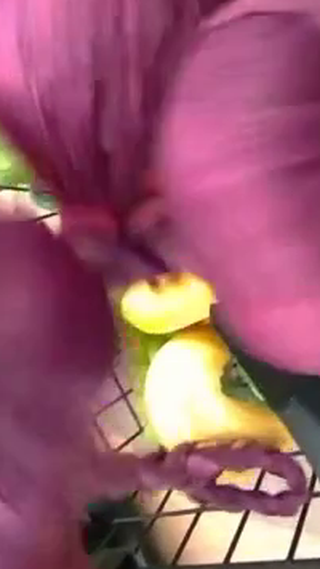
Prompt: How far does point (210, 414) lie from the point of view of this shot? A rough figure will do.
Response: Close to 206 mm.

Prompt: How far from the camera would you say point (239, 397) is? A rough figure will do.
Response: Estimated at 199 mm.

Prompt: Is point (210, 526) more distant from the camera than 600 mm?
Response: no

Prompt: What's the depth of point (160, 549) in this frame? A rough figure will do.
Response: Point (160, 549) sits about 407 mm away.

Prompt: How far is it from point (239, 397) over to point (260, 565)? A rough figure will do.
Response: 63 mm

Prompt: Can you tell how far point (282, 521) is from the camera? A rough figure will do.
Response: It's about 342 mm away.

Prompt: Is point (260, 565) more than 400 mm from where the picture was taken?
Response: no

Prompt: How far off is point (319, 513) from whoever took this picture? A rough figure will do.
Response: Roughly 325 mm.

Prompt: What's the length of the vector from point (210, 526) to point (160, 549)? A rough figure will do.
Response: Straight line: 55 mm.

